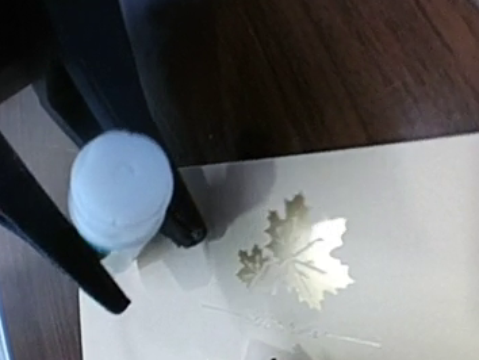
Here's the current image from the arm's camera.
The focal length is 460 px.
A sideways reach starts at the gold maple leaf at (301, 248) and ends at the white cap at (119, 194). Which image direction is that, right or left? left
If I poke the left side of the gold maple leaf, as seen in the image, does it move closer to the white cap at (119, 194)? no
